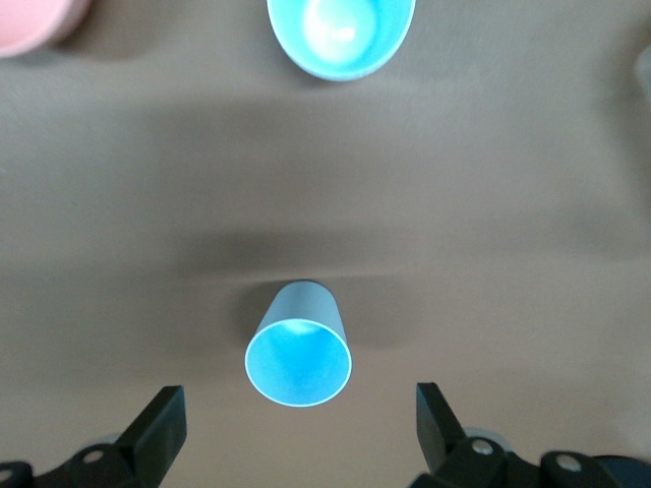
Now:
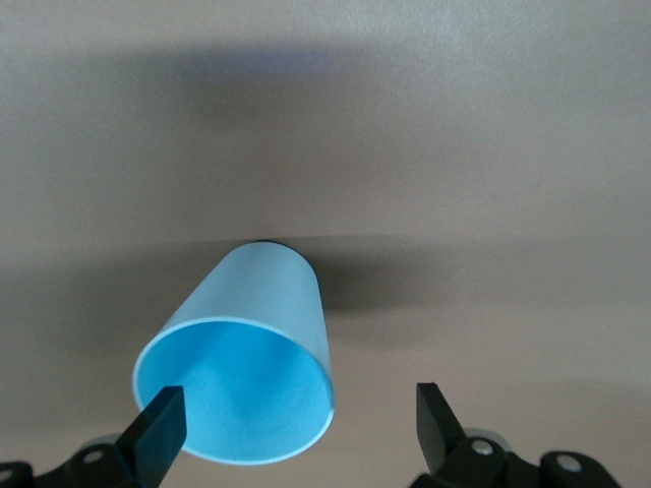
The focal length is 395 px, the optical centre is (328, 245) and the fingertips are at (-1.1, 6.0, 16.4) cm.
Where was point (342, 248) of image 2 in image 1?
[350, 284]
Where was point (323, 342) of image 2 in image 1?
[344, 337]
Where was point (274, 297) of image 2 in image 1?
[316, 309]
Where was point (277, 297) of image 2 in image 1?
[319, 310]
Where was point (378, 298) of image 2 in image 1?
[374, 314]
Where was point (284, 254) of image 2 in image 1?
[316, 287]
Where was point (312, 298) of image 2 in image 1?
[336, 312]
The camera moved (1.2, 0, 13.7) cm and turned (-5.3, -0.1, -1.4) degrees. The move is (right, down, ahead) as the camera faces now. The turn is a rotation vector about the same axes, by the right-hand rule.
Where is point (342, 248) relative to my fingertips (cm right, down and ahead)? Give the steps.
Match in image 1: (350, 284)
Lens distortion: small
Without the rotation = (350, 284) rotated by (5.3, 0.1, 1.4) degrees = (350, 248)
Shift in x = 350 - 342 = 8 px, too small to triangulate
Estimated depth ≈ 20.9 cm
Right of the camera = (x - centre x) * depth / focal length = (342 - 328) * 20.9 / 395 = 0.7 cm
Down from the camera = (y - centre y) * depth / focal length = (248 - 245) * 20.9 / 395 = 0.2 cm
Offset = (right, down, depth) - fingertips = (0.7, 0.2, 20.9) - (-1.1, 6.0, 16.4) = (1.8, -5.8, 4.5) cm
Would closing now pinch that exact spot? no
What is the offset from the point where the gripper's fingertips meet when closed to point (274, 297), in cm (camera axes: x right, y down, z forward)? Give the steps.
Match in image 1: (316, 309)
Lens distortion: small
Without the rotation = (316, 309) rotated by (5.3, 0.1, 1.4) degrees = (316, 272)
Shift in x = 316 - 274 = 42 px
Pixels from centre = 316 - 328 = -12 px
Depth = (focal length * move right - pixels from centre * move ahead) / shift = (395 * 1.2 - (-12) * 13.7) / 42 = (474 - (-164.4)) / 42 = 638.4 / 42 = 15.2 cm
Right of the camera = (x - centre x) * depth / focal length = (274 - 328) * 15.2 / 395 = -2.1 cm
Down from the camera = (y - centre y) * depth / focal length = (297 - 245) * 15.2 / 395 = 2.0 cm
Offset = (right, down, depth) - fingertips = (-2.1, 2.0, 15.2) - (-1.1, 6.0, 16.4) = (-1.0, -4.0, -1.2) cm
Would closing now pinch that exact spot? no
